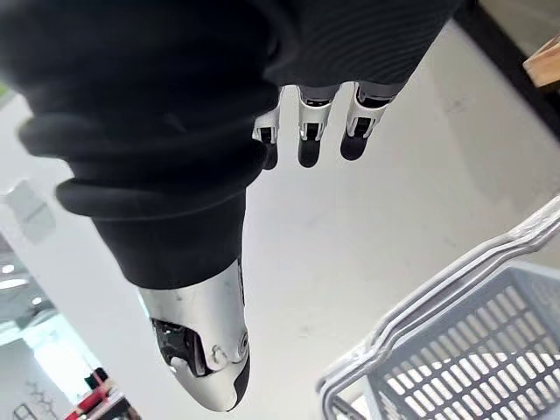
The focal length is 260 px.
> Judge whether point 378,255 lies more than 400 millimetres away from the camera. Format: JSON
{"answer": true}
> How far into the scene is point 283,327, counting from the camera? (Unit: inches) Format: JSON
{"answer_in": 25.7}
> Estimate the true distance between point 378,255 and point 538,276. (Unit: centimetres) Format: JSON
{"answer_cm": 40.9}
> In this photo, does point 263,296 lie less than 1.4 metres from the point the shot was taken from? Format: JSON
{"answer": true}
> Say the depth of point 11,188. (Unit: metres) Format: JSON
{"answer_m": 0.712}
